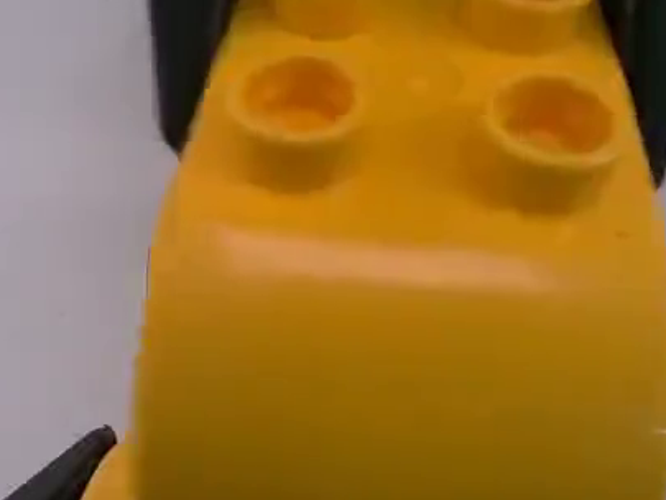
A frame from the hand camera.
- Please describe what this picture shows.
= A close-up of a yellow plastic toy block with hollow round studs and a curved front, with dark parts on either side and a pale surface behind.
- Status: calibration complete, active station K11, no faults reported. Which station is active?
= Station K11
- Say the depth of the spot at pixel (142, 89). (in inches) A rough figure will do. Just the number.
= 6
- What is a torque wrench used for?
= It is used to tighten a bolt or nut to a set amount of turning force.
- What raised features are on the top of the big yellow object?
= Round hollow studs in rows
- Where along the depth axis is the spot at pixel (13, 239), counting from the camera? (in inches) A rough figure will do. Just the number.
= 5
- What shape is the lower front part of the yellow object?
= It is a smooth, rounded curve.
